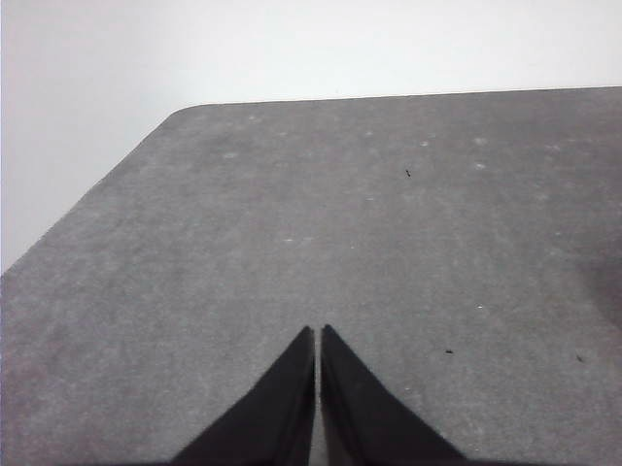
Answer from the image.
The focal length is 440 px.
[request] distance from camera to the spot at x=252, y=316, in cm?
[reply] 30.0cm
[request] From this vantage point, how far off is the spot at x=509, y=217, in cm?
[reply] 38.3cm
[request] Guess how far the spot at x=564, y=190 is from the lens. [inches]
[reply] 16.4in
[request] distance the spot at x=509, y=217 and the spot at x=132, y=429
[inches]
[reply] 12.8in
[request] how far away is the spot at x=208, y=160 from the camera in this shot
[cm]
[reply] 52.8cm
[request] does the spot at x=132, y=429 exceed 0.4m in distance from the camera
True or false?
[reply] false
